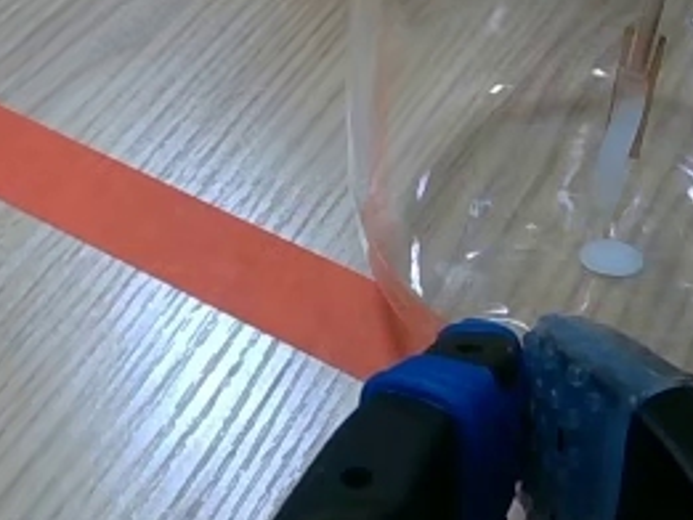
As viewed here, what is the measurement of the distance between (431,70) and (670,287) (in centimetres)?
7.0

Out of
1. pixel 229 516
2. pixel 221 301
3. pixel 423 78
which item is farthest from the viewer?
pixel 423 78

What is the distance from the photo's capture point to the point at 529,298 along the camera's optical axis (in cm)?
19.4

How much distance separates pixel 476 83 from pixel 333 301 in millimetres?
58

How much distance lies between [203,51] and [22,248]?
6.2cm

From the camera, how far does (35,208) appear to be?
0.722 feet

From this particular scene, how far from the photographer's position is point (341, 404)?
18.8 cm

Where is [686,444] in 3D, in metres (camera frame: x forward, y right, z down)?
(0.092, 0.031, 0.017)

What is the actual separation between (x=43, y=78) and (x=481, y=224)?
0.348ft

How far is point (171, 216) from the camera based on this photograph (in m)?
0.216

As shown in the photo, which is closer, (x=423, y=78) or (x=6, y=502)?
(x=6, y=502)

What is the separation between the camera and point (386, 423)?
0.102 metres

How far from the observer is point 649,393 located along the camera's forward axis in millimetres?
100

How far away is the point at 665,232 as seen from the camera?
0.660 feet

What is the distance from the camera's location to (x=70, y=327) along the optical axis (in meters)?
0.202

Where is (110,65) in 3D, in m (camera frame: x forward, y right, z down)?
(0.243, -0.052, -0.043)

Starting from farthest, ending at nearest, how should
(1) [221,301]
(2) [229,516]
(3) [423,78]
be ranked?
(3) [423,78]
(1) [221,301]
(2) [229,516]

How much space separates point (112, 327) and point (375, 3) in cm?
9.4

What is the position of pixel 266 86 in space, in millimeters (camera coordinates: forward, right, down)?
(236, -17, -38)

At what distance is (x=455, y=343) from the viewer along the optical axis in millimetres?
122

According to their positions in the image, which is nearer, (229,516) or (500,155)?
(229,516)

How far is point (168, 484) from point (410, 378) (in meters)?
0.085
